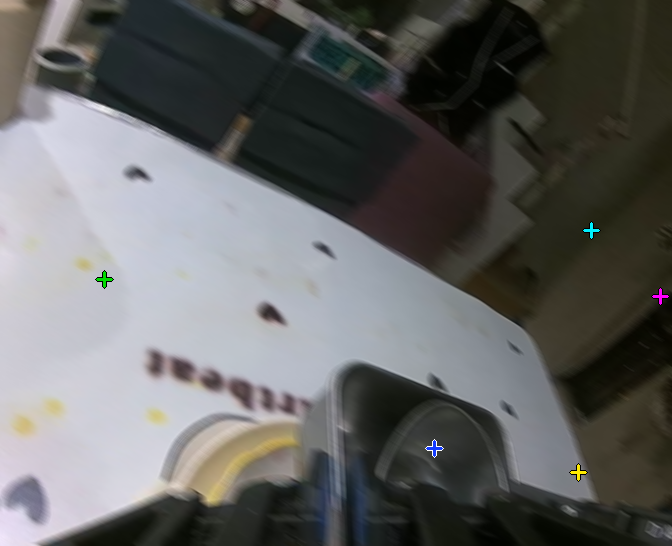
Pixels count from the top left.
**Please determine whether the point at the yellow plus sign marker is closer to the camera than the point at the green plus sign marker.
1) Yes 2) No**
2

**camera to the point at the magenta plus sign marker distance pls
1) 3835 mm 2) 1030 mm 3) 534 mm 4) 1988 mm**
4

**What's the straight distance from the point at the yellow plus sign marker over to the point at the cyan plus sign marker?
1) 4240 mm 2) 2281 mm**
2

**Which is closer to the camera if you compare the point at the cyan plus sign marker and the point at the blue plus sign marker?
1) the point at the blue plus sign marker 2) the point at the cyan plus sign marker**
1

